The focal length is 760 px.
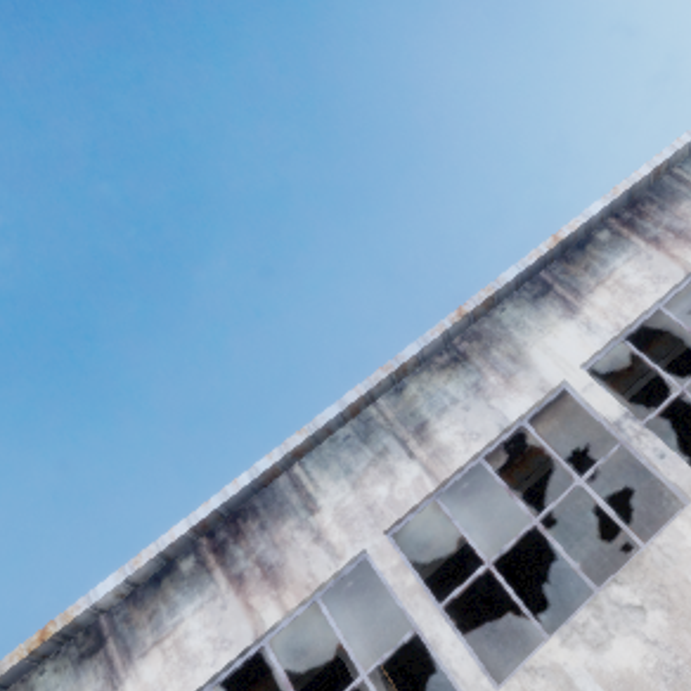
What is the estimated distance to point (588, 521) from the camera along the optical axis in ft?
85.3

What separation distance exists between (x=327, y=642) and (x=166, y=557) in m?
3.58

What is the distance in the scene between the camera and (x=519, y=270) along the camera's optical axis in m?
13.3

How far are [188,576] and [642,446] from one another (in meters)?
7.25

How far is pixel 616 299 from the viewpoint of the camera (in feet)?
42.4

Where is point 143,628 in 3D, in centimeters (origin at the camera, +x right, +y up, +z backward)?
(-290, -403, -1256)

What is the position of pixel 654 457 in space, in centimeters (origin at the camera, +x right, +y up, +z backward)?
(469, -162, -1144)

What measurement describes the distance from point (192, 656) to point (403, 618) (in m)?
10.5

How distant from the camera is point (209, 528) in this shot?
12990 millimetres

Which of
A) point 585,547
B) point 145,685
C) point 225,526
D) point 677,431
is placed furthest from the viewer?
point 585,547

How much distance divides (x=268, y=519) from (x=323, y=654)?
10.5 feet

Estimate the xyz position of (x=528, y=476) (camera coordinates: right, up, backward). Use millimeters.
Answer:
(3589, -2399, -14888)

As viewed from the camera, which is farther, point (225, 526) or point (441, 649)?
point (225, 526)

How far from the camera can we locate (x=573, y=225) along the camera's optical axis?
44.0 feet

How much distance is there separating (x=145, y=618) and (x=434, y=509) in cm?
739

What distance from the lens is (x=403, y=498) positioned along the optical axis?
12.3 m

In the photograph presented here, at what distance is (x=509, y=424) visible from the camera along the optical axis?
40.6 feet

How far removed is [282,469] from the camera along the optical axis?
13.1m

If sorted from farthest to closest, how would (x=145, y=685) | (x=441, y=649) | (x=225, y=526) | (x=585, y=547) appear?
(x=585, y=547)
(x=225, y=526)
(x=145, y=685)
(x=441, y=649)

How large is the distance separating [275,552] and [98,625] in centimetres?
284

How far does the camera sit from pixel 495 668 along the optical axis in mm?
27974

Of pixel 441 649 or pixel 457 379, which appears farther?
pixel 457 379

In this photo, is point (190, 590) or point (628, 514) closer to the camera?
point (190, 590)
